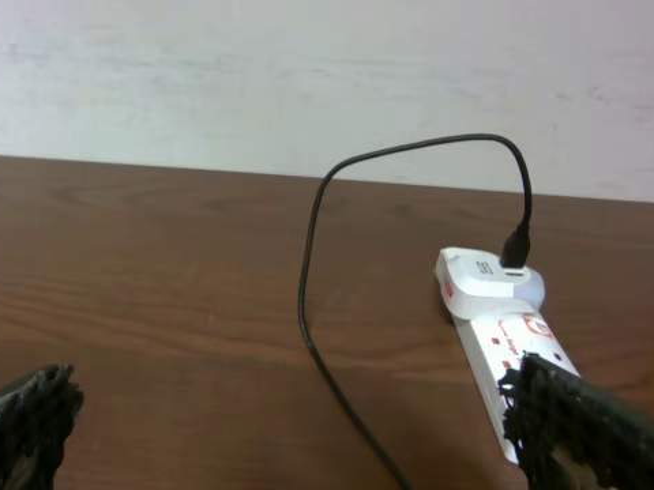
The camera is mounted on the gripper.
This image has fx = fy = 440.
Query: Is pixel column 507, row 466 located more distant from the camera compared to pixel column 555, row 98?
Result: no
Query: What's the camera's distance to pixel column 560, row 191? No need to be exact. Answer in a sentence.
Result: The depth of pixel column 560, row 191 is 25 inches.
Query: Note to self: check how much farther pixel column 421, row 121 is from the camera than pixel column 590, row 404. No need to be exact. Answer in a sentence.
Result: The depth gap between pixel column 590, row 404 and the farther pixel column 421, row 121 is 20 inches.
Query: Estimate how far from the lens pixel column 292, row 142 is. No need to be exact. Answer in a sentence.
Result: By my estimate, pixel column 292, row 142 is 24 inches from the camera.
Query: What distance separates pixel column 560, row 191 from pixel column 590, row 404? No need to be exact. Answer in a sentence.
Result: The direct distance between pixel column 560, row 191 and pixel column 590, row 404 works out to 25 inches.
